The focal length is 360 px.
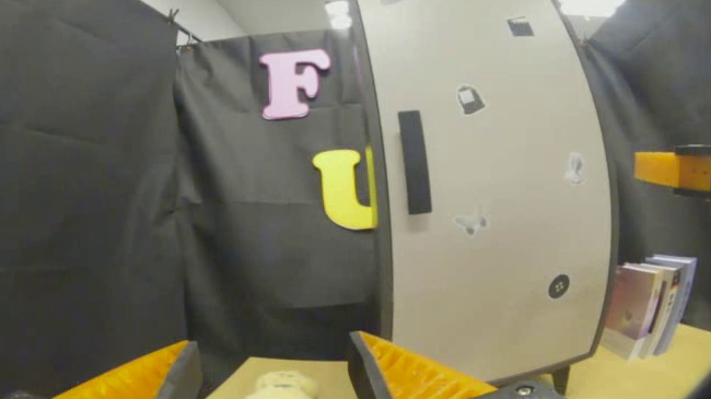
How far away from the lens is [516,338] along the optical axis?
48.6cm

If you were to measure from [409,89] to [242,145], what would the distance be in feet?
2.753

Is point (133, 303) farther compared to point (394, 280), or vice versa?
point (133, 303)

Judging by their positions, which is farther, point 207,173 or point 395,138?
point 207,173

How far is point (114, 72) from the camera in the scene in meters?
0.962

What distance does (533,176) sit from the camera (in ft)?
1.515

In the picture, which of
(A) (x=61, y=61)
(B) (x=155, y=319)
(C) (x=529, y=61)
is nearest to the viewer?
(C) (x=529, y=61)

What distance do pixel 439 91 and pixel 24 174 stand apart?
101.2 centimetres

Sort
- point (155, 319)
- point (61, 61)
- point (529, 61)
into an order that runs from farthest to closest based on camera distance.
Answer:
point (155, 319), point (61, 61), point (529, 61)

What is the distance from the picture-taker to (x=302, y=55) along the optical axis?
4.114ft

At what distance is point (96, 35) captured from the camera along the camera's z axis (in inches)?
33.85

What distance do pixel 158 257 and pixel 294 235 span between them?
520 millimetres

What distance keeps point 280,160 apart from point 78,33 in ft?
2.965

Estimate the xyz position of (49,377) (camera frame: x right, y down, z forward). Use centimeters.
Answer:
(-78.9, 64.6, 58.5)

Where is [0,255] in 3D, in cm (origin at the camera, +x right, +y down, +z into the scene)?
(-85.7, 21.2, 52.7)

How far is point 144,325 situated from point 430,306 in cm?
102.4

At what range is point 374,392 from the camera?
0.115 m

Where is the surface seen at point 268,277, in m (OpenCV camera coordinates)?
(-0.270, 0.293, 1.091)

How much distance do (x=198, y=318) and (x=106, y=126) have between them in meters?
0.839

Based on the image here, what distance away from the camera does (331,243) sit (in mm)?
1119

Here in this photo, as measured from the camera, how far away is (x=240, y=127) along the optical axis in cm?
117.5

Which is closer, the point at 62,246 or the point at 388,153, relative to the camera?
the point at 388,153

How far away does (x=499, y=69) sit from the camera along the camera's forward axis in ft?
1.511
